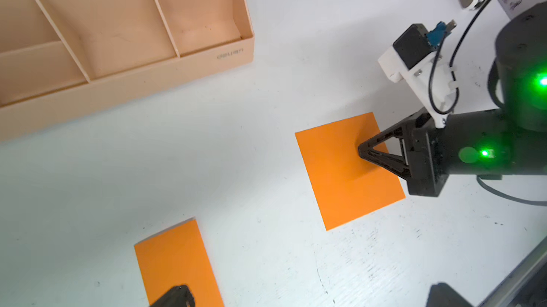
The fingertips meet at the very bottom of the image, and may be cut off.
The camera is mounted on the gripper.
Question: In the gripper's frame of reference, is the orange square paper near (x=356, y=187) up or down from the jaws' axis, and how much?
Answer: Down by 8.8 centimetres.

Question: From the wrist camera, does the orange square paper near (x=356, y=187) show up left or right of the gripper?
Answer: right

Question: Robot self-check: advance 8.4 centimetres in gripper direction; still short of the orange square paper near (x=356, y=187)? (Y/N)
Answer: Y.

